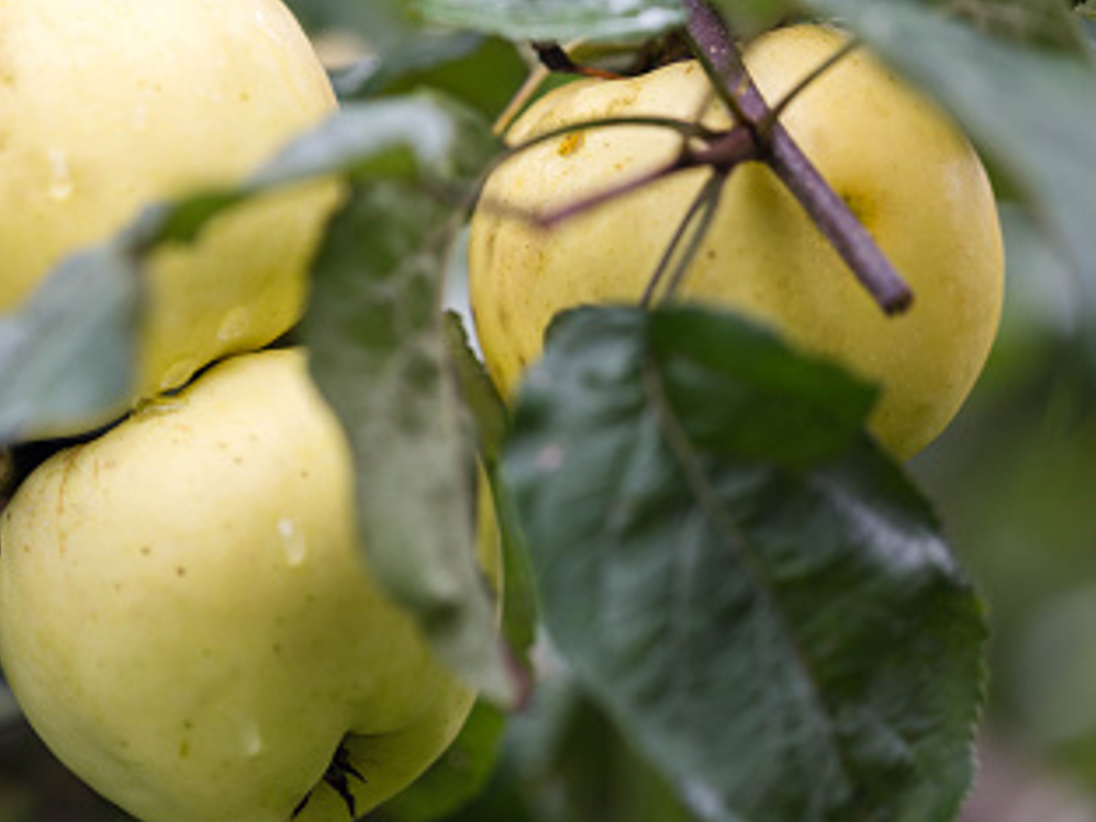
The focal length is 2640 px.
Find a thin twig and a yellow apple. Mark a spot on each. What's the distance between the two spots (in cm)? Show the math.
Thin twig: pixel (684, 239), depth: about 37.5 cm
Yellow apple: pixel (54, 134), depth: about 37.5 cm
Gap in the image plane: about 9.1 cm
Depth gap = 37.5 - 37.5 = 0.0 cm
Total distance = sqrt(gap in the image plane^2 + depth gap^2) = sqrt(9.1^2 + 0.0^2) = 9.1 cm
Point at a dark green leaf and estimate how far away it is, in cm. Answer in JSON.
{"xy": [106, 302], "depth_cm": 32.3}
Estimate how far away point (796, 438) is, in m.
0.353
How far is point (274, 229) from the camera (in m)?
0.389
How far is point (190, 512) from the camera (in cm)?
36.9
